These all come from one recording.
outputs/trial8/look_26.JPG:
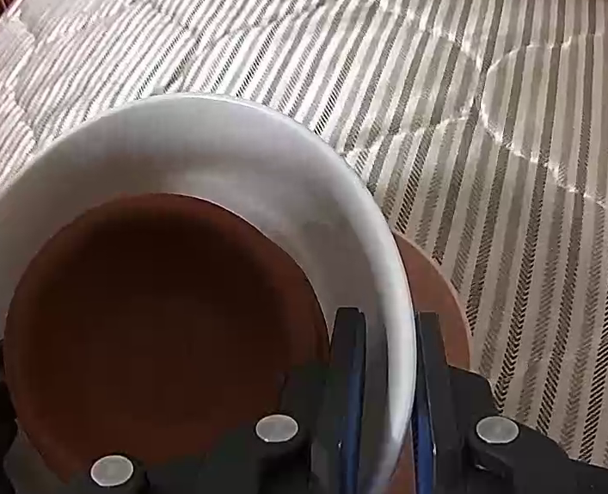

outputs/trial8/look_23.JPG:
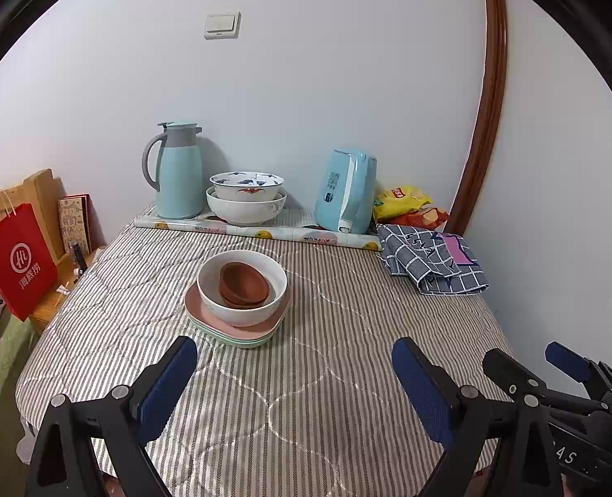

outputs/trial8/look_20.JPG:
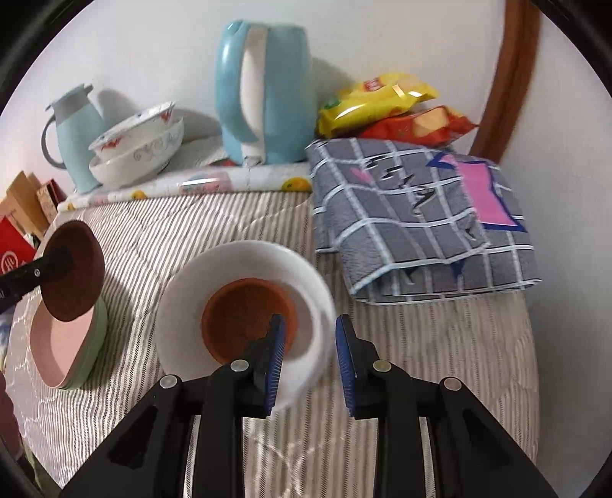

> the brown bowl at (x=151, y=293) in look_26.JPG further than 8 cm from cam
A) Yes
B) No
A)
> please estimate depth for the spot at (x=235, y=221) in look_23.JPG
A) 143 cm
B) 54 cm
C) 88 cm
B)
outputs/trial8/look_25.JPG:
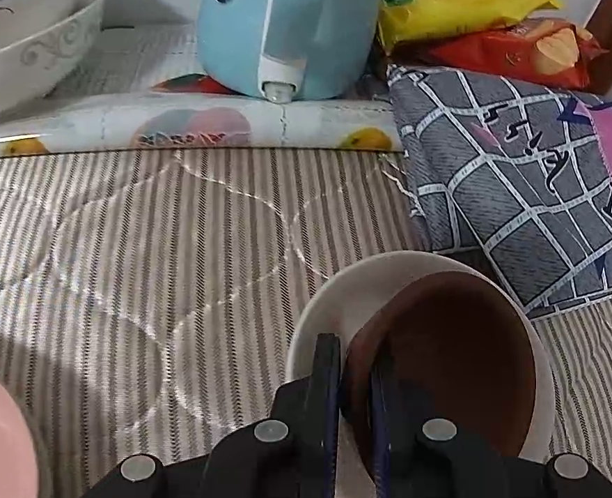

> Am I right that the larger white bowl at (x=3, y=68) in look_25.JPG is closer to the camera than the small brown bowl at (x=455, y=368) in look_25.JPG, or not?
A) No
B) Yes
A)
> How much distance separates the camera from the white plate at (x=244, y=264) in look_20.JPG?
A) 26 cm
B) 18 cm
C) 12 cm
B)
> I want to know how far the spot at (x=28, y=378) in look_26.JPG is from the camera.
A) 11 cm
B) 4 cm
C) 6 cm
A)
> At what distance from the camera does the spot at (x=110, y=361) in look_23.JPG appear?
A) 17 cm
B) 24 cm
B)
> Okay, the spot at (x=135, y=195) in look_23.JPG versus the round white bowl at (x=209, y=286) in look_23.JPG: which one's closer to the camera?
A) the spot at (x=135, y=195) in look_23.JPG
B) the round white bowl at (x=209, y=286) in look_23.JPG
B)
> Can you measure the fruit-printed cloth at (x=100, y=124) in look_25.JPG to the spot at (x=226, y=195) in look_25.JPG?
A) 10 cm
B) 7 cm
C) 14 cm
A)
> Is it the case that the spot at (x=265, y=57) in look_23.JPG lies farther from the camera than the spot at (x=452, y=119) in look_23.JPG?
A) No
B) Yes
A)
